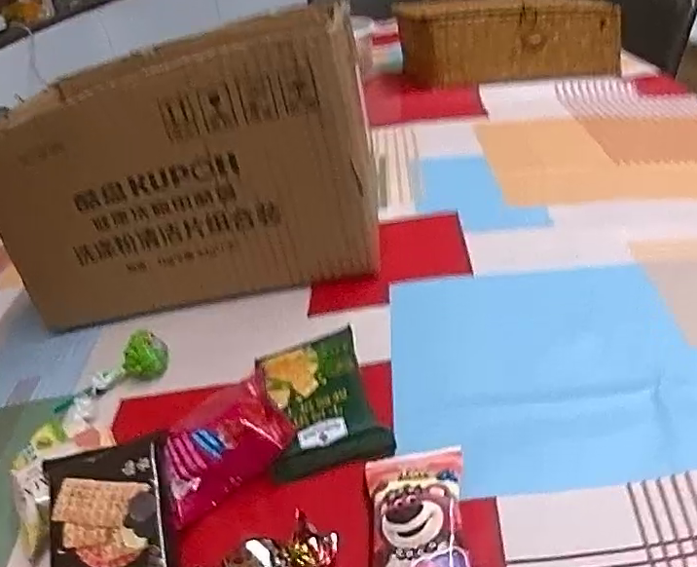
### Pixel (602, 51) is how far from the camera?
About 0.669 meters.

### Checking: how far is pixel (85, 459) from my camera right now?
About 0.232 meters.

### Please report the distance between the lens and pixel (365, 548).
About 0.209 meters.

